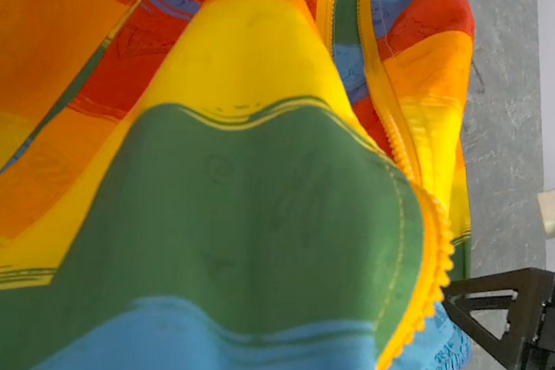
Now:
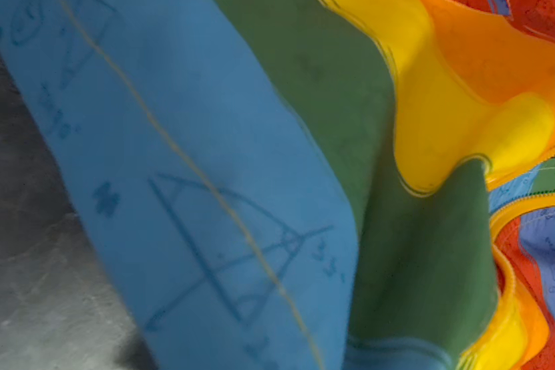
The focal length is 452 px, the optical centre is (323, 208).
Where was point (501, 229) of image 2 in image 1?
hidden
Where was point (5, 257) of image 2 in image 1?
out of view
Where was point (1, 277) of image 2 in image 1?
out of view
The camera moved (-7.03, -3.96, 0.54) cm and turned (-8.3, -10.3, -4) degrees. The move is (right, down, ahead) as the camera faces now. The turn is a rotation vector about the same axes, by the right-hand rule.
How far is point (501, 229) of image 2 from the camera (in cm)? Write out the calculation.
Match in image 1: hidden, so can't triangulate
Depth ≈ 23.2 cm
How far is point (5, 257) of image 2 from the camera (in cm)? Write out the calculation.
Match in image 1: out of view, so can't triangulate
Depth ≈ 12.6 cm
